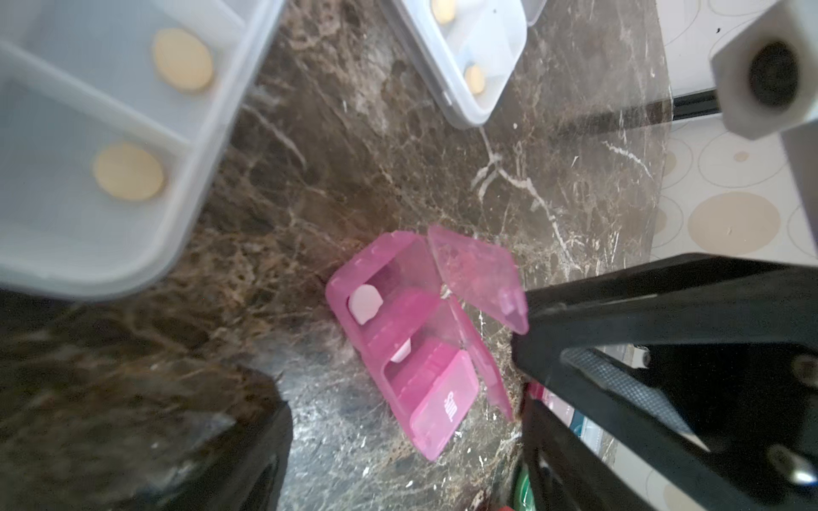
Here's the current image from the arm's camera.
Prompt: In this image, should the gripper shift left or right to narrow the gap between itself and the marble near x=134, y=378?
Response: left

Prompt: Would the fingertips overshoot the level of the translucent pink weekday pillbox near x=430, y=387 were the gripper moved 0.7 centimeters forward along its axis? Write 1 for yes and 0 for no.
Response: 0

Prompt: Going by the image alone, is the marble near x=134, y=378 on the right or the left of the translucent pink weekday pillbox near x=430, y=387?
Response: left

